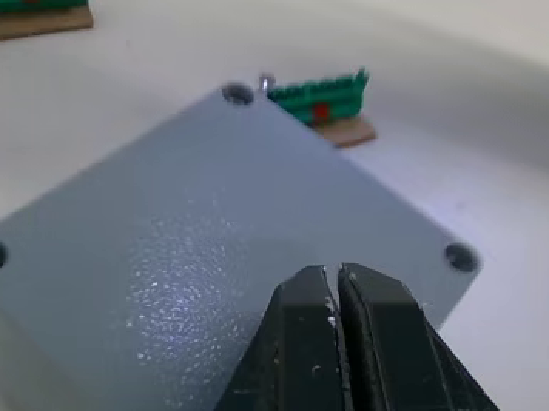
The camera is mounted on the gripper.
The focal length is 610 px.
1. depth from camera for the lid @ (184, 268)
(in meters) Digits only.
0.109
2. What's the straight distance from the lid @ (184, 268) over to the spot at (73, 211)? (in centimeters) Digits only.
2.3
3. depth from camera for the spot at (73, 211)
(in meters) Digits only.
0.111
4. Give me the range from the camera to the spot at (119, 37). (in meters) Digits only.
0.238
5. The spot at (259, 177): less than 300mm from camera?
yes
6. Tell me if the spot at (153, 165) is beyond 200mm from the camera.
no
